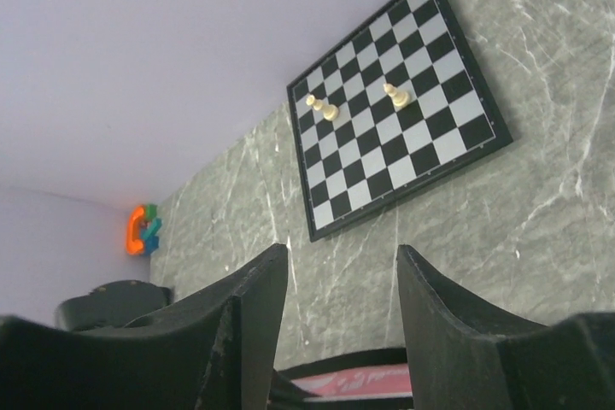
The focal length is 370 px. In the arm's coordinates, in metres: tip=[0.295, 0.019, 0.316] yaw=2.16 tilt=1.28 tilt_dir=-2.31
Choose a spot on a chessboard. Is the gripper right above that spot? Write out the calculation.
Chessboard: at (376, 153)
Going straight down, the gripper lands at: (538, 297)
Error right in the picture ≈ -0.179 m
Error up in the picture ≈ 0.205 m
Picture right, in the arm's axes = (cos(yaw), sin(yaw)) = (cos(2.16), sin(2.16)) = (-0.556, 0.831)
Picture up, in the arm's axes = (-sin(yaw), cos(yaw)) = (-0.831, -0.556)
Move = error right × picture right + error up × picture up = -0.179 × (-0.556, 0.831) + 0.205 × (-0.831, -0.556) = (-0.071, -0.263) m
Goal = tip + move = (0.295, 0.019) + (-0.071, -0.263) = (0.224, -0.244) m
Distance to move = √((-0.071)² + (-0.263)²) = 0.272 m
Lined up (within 0.02 m)? 0.272 ≥ 0.02, so no
